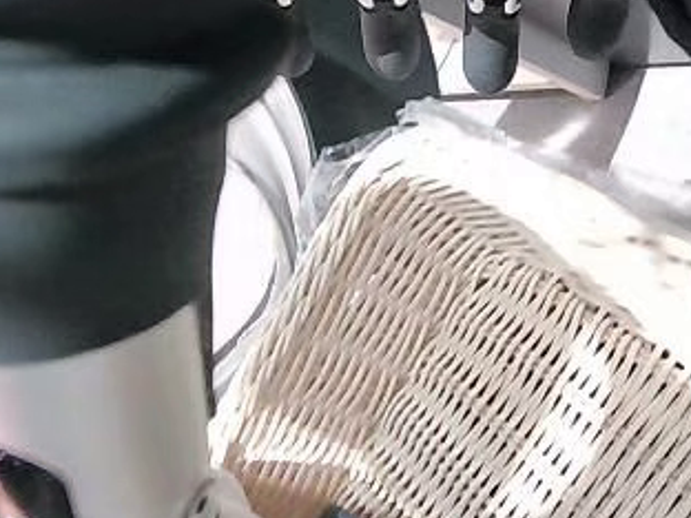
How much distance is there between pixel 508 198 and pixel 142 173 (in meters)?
0.19

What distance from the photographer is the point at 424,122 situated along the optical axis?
0.25 m

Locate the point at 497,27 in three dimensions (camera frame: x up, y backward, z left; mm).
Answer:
(53, -157, -35)

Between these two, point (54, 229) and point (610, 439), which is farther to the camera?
point (610, 439)

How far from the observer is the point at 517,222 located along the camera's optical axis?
0.26m

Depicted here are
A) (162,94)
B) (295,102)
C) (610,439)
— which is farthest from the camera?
(295,102)

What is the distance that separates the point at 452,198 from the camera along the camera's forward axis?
0.27 m

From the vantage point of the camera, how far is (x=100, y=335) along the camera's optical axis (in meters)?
0.06

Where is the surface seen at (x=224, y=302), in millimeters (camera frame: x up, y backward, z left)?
(-21, -355, 59)

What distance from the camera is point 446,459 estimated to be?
279 mm

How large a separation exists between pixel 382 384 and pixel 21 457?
0.24 meters

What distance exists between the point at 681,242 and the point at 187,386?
0.14 m

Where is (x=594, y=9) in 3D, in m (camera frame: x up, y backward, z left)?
(0.054, -0.148, -0.054)

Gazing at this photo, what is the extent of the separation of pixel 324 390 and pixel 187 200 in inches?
9.48

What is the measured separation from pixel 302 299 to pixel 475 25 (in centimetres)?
14.5

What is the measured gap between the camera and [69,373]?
2.56 inches

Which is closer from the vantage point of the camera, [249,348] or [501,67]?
[501,67]

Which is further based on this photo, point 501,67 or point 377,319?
point 377,319

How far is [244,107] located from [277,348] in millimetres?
224

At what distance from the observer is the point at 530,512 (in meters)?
0.25

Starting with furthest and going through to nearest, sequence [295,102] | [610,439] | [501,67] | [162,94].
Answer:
[295,102]
[610,439]
[501,67]
[162,94]

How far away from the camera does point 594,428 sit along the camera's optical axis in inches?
9.44

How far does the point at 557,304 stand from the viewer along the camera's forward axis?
0.857 ft
